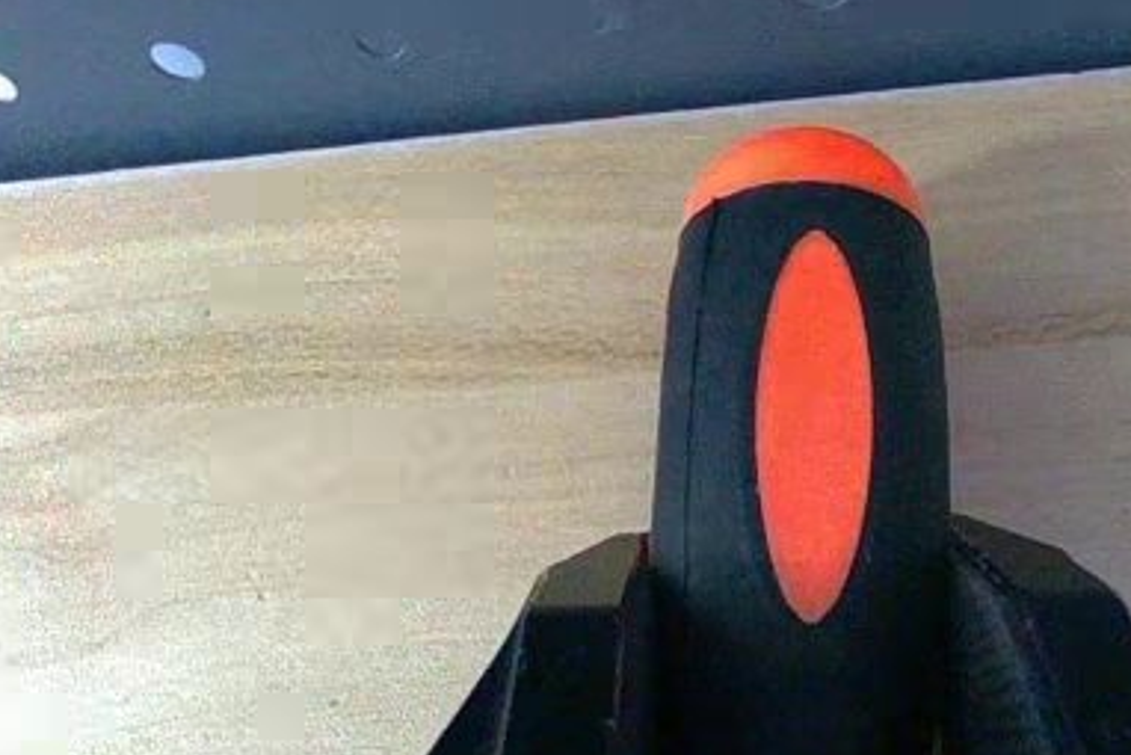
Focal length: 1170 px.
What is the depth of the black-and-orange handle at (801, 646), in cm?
8.7
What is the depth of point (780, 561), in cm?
8.5
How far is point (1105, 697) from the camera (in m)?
0.07
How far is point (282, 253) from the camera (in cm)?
14.0
